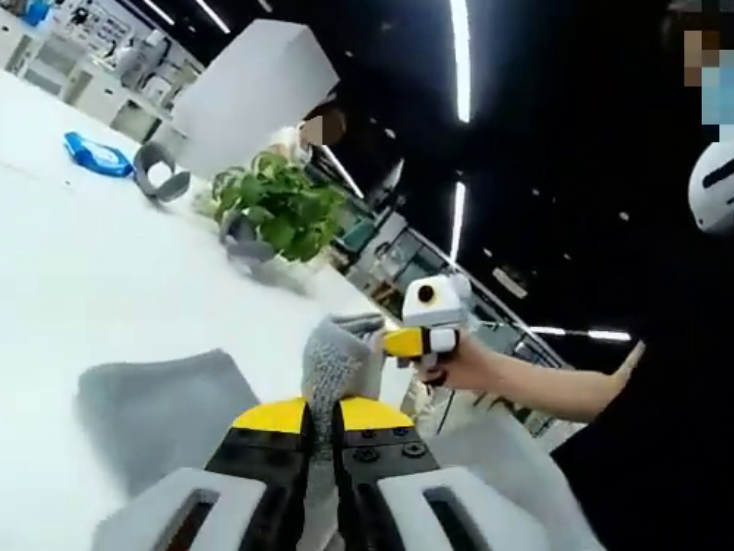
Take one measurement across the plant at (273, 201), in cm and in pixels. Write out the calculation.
Physical size ≈ 36.6 cm
Edges: (220, 173), (334, 233)
Size in pixels = √((334 - 220)² + (233 - 173)²) = 129 px
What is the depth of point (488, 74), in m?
2.132
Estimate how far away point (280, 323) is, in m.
0.587
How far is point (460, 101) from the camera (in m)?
2.275
